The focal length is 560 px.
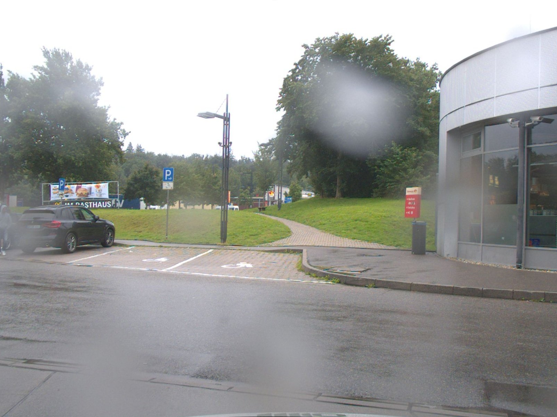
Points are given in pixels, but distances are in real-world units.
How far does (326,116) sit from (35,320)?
42.5 m

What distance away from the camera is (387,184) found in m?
44.2

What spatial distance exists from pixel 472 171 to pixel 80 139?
43.3m

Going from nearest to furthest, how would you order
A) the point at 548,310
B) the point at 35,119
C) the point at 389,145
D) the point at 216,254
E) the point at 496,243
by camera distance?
1. the point at 548,310
2. the point at 496,243
3. the point at 216,254
4. the point at 389,145
5. the point at 35,119

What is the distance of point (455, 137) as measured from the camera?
17.0 metres

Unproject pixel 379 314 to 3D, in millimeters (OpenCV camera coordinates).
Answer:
(1480, 1473, 8218)

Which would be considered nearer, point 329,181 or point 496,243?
point 496,243

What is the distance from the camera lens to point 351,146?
5038 centimetres

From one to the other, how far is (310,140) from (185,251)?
28.3 meters

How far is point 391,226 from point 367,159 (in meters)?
22.4

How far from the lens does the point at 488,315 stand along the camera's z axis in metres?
8.43

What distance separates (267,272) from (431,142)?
106 feet

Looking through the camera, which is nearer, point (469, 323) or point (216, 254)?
point (469, 323)

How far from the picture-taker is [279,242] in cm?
2295

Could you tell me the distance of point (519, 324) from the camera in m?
7.74

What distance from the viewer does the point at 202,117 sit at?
2186 centimetres

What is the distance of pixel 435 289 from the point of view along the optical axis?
10.5 metres

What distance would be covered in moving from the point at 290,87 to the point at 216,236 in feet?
63.8

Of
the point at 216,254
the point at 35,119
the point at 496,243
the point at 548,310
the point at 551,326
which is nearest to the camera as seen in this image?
the point at 551,326

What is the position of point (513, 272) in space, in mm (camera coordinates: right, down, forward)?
(5159, 1345, 12420)

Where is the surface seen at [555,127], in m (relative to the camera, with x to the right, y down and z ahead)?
(7.68, -2.14, 15.67)

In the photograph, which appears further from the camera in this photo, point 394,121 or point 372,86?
point 394,121

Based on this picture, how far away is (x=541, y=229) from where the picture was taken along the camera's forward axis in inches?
562
